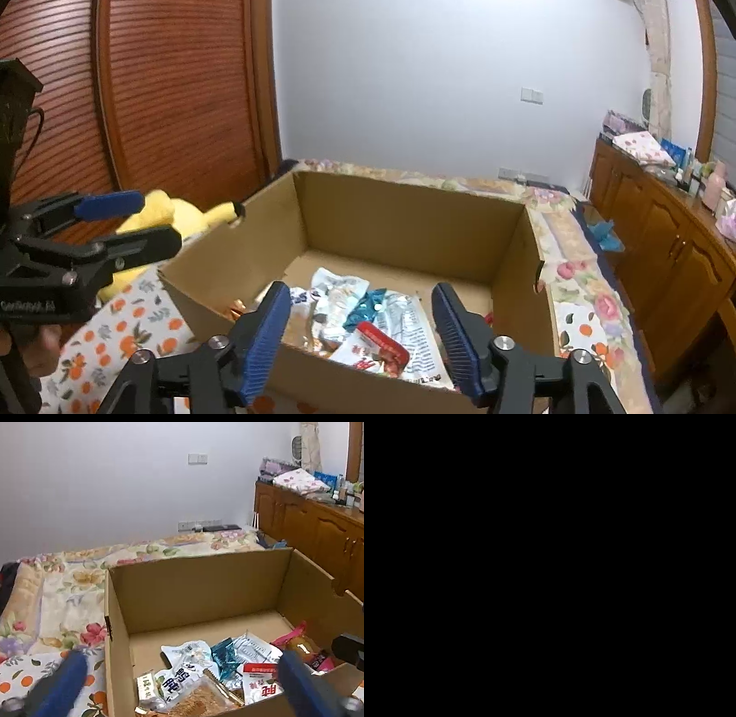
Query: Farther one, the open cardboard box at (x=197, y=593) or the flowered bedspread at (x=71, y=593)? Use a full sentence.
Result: Of the open cardboard box at (x=197, y=593) and the flowered bedspread at (x=71, y=593), the more remote from the camera is the flowered bedspread.
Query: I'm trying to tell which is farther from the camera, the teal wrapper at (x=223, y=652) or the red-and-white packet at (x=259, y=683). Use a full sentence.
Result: Of the teal wrapper at (x=223, y=652) and the red-and-white packet at (x=259, y=683), the camera is farther from the teal wrapper.
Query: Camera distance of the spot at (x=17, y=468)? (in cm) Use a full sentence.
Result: The image puts the spot at (x=17, y=468) at a depth of 151.5cm.
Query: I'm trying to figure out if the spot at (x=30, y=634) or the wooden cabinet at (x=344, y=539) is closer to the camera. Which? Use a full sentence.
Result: For the spot at (x=30, y=634) versus the wooden cabinet at (x=344, y=539), closer to the camera is the spot at (x=30, y=634).
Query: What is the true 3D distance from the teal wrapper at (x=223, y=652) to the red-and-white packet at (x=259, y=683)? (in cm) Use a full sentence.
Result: Going straight from the teal wrapper at (x=223, y=652) to the red-and-white packet at (x=259, y=683) covers 7.3cm.
